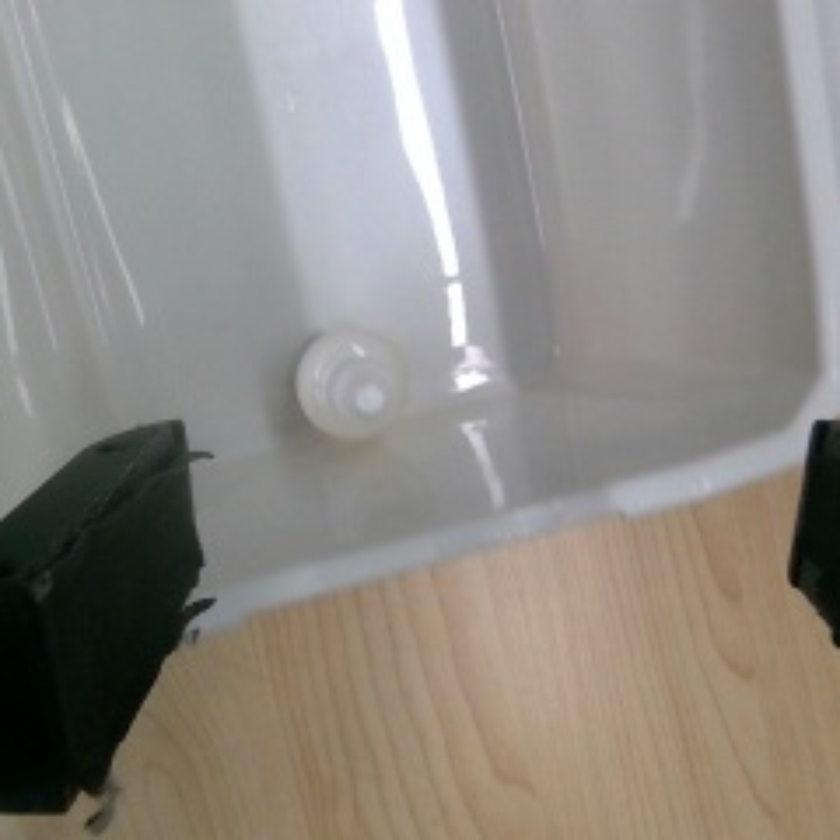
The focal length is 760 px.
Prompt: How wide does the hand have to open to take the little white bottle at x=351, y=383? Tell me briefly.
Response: For the little white bottle at x=351, y=383, the width is 0.035 m.

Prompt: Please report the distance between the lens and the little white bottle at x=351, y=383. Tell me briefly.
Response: The z-distance from the camera to the little white bottle at x=351, y=383 is 0.246 m.

